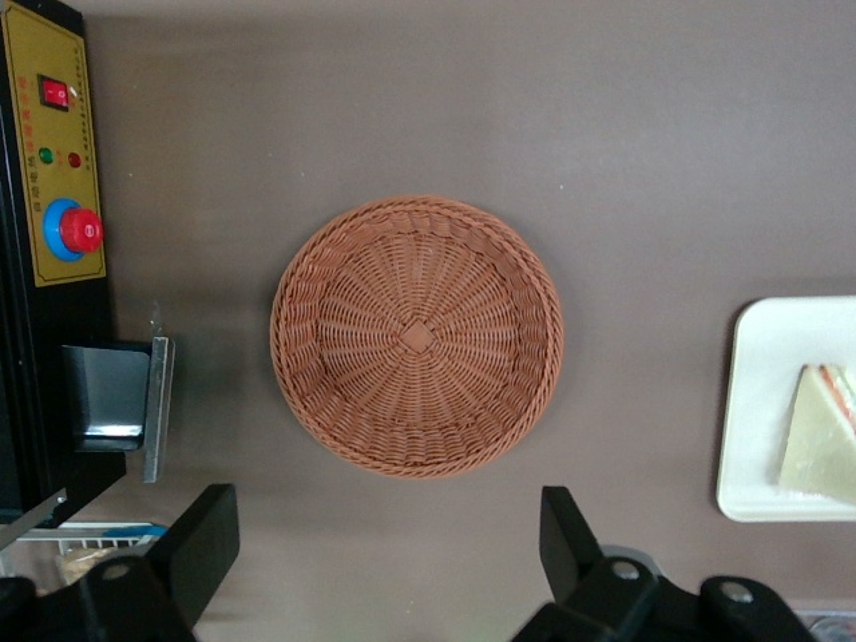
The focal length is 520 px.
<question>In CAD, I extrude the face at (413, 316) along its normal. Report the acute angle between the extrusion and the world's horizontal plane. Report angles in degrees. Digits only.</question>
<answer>89</answer>
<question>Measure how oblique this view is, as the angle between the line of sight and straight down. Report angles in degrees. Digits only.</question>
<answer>13</answer>
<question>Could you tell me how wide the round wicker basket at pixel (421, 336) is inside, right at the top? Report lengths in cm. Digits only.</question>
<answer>27</answer>
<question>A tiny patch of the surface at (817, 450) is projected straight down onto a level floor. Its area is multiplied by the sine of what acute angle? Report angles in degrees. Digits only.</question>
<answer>85</answer>
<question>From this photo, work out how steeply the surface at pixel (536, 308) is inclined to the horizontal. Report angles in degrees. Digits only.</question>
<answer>60</answer>
